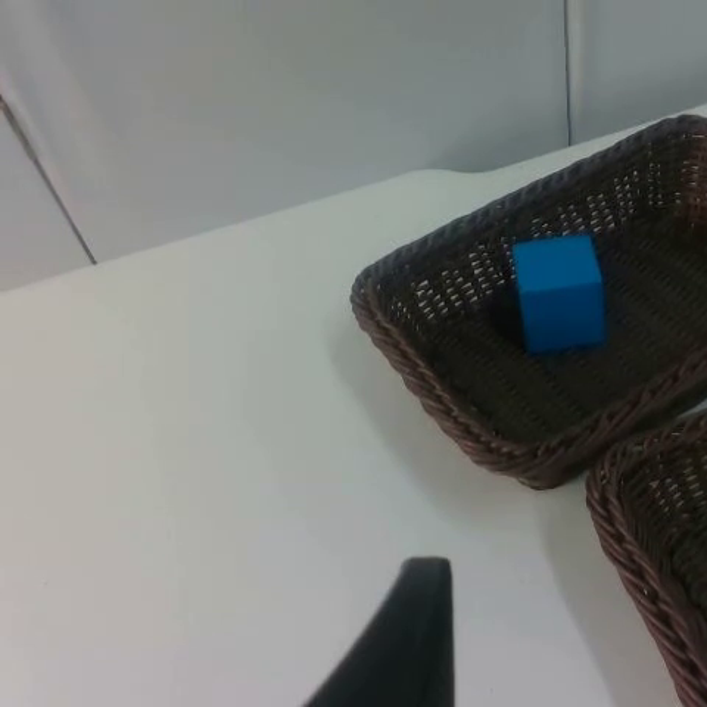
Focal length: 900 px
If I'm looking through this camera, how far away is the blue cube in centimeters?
52.8 centimetres
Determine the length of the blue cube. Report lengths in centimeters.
7.0 centimetres
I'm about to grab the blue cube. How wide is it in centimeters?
4.9 centimetres
